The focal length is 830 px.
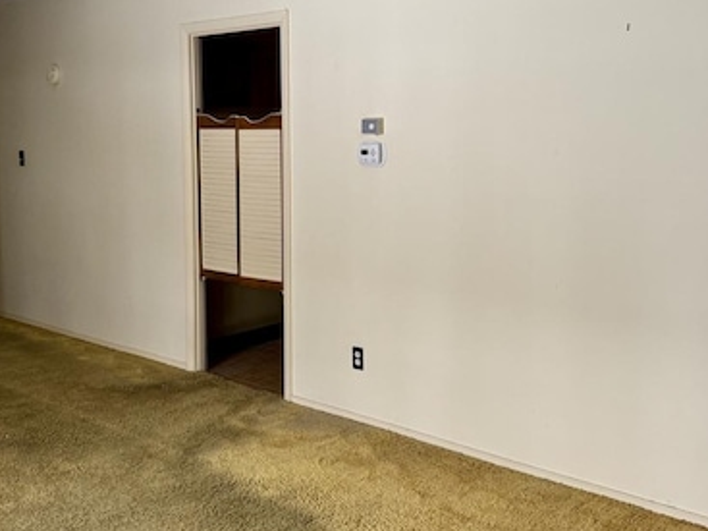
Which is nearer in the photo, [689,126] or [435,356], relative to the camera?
[689,126]

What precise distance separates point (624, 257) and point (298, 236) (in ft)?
5.53

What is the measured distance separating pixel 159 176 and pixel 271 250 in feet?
3.18

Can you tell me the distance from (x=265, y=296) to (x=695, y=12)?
3684 mm

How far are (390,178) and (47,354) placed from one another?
2.73m

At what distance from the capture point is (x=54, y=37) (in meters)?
5.37

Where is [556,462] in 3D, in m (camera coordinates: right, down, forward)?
(0.80, 0.77, 3.44)

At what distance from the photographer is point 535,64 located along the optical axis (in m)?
3.26

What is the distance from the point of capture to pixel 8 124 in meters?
5.86

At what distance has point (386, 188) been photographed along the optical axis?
381cm

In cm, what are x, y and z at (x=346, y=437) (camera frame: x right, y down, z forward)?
(-4, 78, 389)

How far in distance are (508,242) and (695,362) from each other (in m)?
0.82

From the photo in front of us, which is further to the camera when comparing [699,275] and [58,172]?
[58,172]

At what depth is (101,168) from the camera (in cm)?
524

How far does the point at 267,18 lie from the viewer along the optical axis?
164 inches

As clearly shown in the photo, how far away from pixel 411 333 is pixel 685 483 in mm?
1253

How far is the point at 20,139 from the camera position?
5.79m

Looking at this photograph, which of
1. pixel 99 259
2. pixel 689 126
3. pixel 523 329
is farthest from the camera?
pixel 99 259

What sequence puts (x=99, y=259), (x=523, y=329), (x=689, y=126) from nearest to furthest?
1. (x=689, y=126)
2. (x=523, y=329)
3. (x=99, y=259)

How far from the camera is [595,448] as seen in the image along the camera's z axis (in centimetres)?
332

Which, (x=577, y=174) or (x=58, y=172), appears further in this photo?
(x=58, y=172)

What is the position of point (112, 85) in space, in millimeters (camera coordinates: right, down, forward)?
(-1506, -1120, 5062)

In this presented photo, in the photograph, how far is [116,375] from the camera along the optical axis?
15.7 feet
